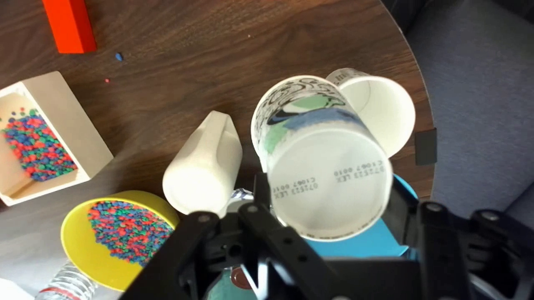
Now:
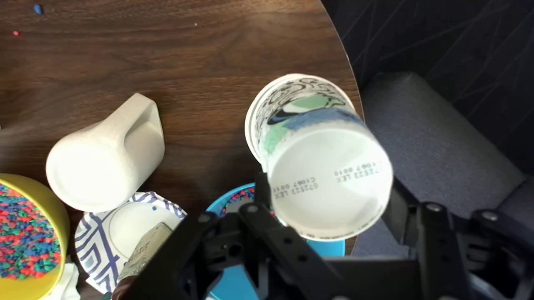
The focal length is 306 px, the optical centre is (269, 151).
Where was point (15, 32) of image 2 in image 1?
[106, 80]
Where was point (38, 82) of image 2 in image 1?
[132, 115]
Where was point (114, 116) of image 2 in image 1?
[203, 139]
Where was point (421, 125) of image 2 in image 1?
[488, 51]
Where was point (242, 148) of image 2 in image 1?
hidden
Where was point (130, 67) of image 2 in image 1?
[200, 87]
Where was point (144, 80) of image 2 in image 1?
[214, 95]
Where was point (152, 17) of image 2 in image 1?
[210, 39]
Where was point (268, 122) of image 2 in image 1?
moved
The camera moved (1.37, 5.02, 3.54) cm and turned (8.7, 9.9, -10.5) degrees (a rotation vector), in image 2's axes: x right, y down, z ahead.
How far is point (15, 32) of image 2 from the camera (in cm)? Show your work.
In image 1: (106, 80)
Lens distortion: small
With the camera's turn undone = (106, 80) rotated by (-8.7, -9.9, 10.5) degrees = (51, 87)
Shift in y = 87 - 32 = 55 px
Pixels from centre = 87 - 151 = -64 px
Depth = (focal length · move down - pixels from centre · move ahead) / shift = (306 · 5.02 - (-64) · 3.54) / 55 = (1536.12 - (-226.56)) / 55 = 1762.68 / 55 = 32.0 cm
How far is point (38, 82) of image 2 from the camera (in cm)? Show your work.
In image 1: (132, 115)
Lens distortion: small
With the camera's turn undone = (132, 115) rotated by (-8.7, -9.9, 10.5) degrees = (71, 129)
Shift in y = 129 - 82 = 47 px
Pixels from centre = 129 - 151 = -22 px
Depth = (focal length · move down - pixels from centre · move ahead) / shift = (306 · 5.02 - (-22) · 3.54) / 47 = (1536.12 - (-77.88)) / 47 = 1614 / 47 = 34.3 cm
